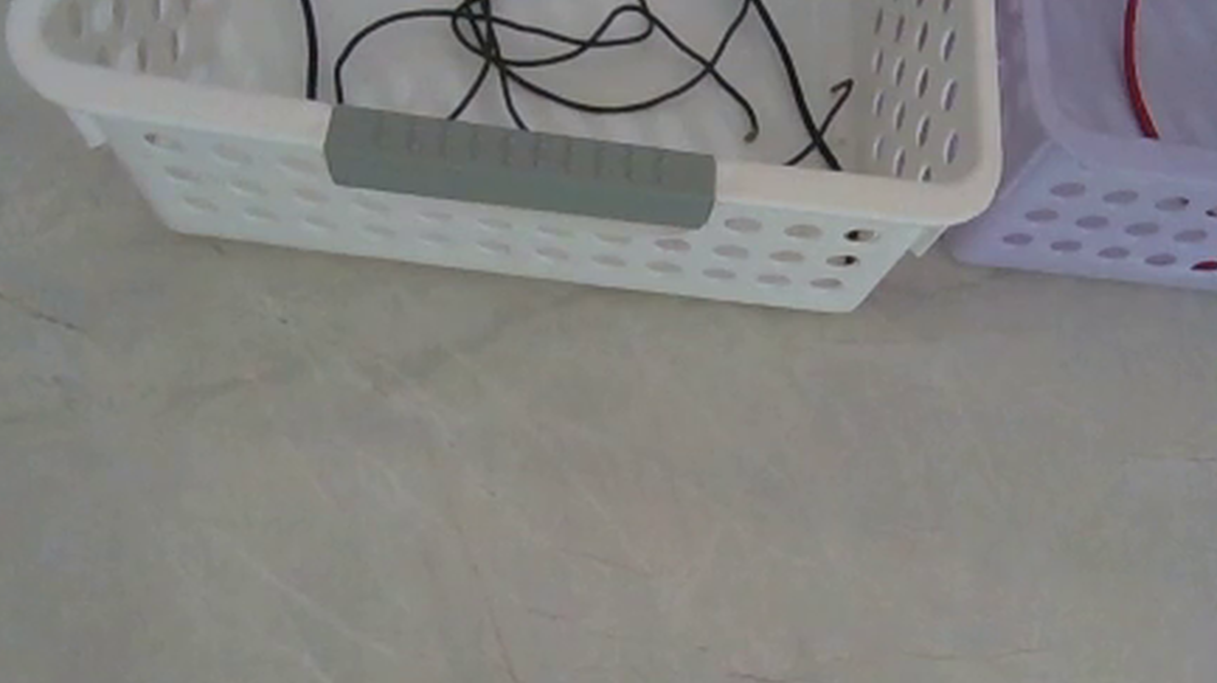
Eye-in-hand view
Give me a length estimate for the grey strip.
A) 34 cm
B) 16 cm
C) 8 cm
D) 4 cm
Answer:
C) 8 cm
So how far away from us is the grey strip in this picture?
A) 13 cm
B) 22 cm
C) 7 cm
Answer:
B) 22 cm
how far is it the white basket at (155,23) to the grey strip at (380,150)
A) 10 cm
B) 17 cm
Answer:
A) 10 cm
